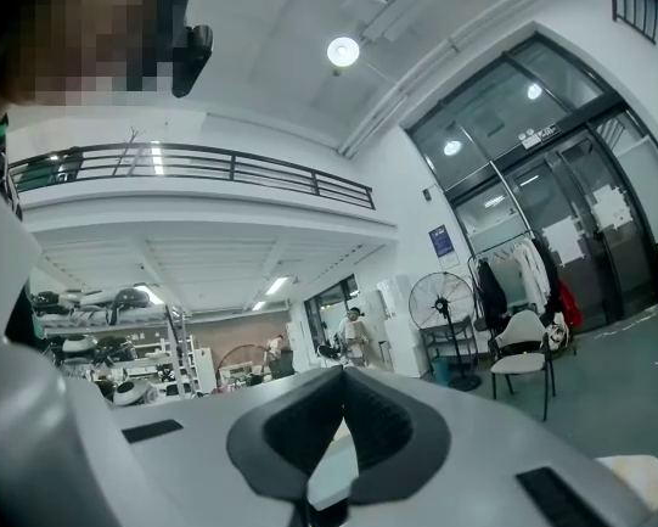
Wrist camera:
**What is the depth separation between the spot at [472, 281] and the spot at [399, 242], the farther of the two (feet)? Leave out the unit.**
3.8

**Of the spot at [383, 129] and the spot at [415, 180], is the latter farther from the camera? Answer yes or no.**
no

**How far does the camera sit from the spot at [327, 175] (feet)? Leave out the unit.**
11.1

**what is distance between the spot at [383, 129] and the spot at [276, 315]
Use feet. Leave out the unit.**
22.0

**depth of the spot at [276, 315]
Use feet. Leave out the unit.**
21.7

